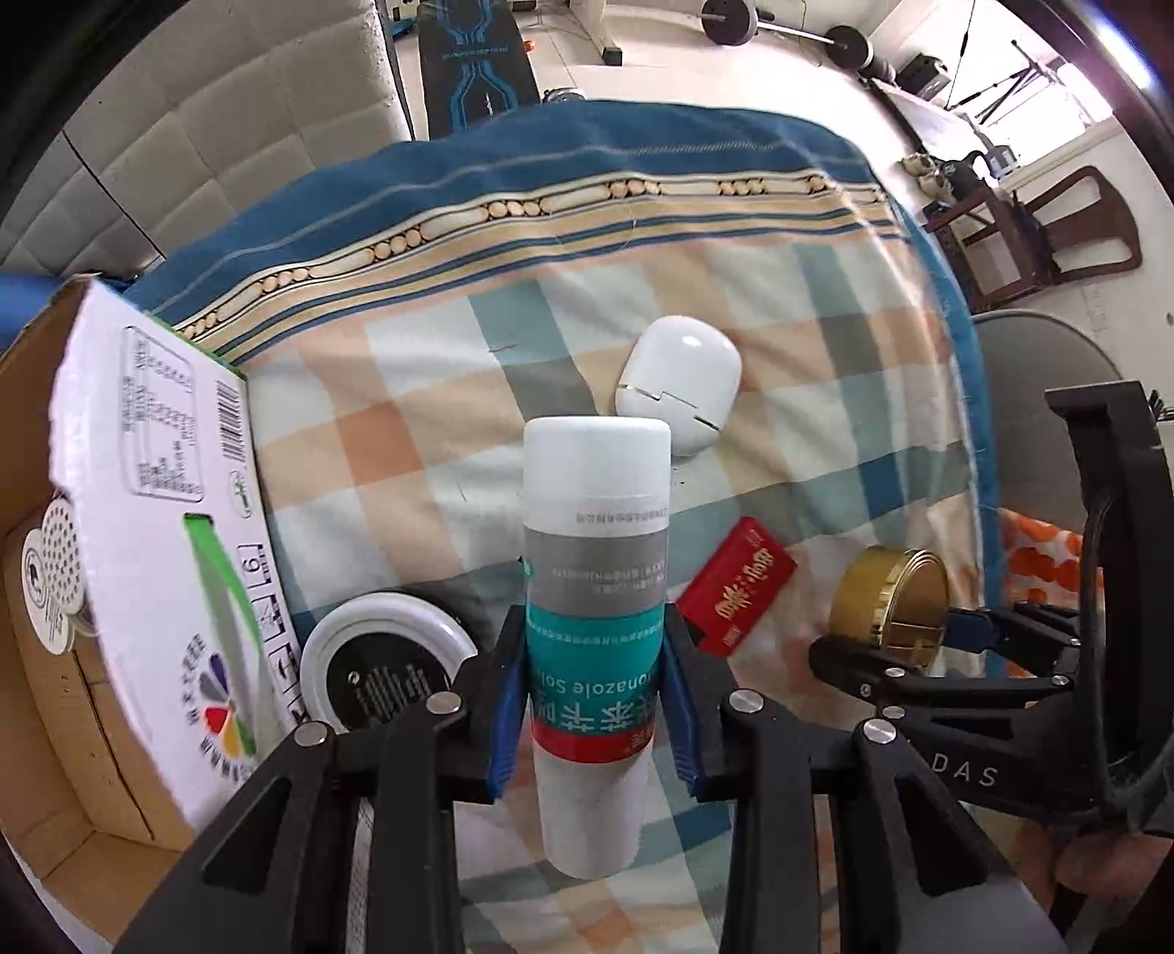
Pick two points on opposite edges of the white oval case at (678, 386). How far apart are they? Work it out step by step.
Physical span ≈ 5.0 cm
Edges: (628, 357), (729, 415)
Span in the image = sqrt((729 - 628)^2 + (415 - 357)^2) = 116 px
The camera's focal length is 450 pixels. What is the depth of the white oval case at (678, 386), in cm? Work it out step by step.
Distance from the camera = focal length * physical span / span in the image = 450 * 5.0 / 116 = 19.4 cm
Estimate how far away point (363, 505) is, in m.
0.172
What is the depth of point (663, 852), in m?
0.193
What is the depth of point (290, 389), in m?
0.162
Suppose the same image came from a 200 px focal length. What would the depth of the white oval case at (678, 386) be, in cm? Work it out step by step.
Distance from the camera = focal length * physical span / span in the image = 200 * 5.0 / 116 = 8.6 cm
